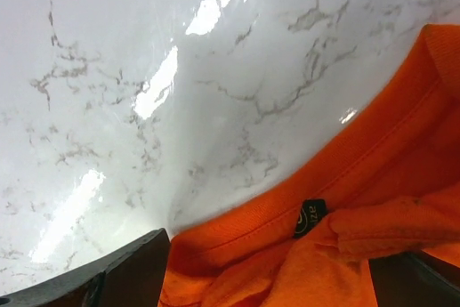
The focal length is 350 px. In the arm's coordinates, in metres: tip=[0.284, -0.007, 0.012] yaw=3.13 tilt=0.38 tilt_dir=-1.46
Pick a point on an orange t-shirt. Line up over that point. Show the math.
Orange t-shirt: pixel (407, 184)
Where the gripper would land: (265, 238)
Gap right in the image ≈ 0.053 m
Gap up in the image ≈ 0.030 m
Image right, in the arm's axes = (cos(yaw), sin(yaw)) = (cos(3.13), sin(3.13)) = (-1.000, 0.012)
Image up, in the arm's axes = (-sin(yaw), cos(yaw)) = (-0.012, -1.000)
Move = gap right × image right + gap up × image up = 0.053 × (-1.000, 0.012) + 0.030 × (-0.012, -1.000) = (-0.053, -0.029) m
New position = tip + move = (0.284, -0.007) + (-0.053, -0.029) = (0.231, -0.036) m
Distance to move = √((-0.053)² + (-0.029)²) = 0.060 m
Lined up already (within 0.02 m)? 0.060 ≥ 0.02, so no
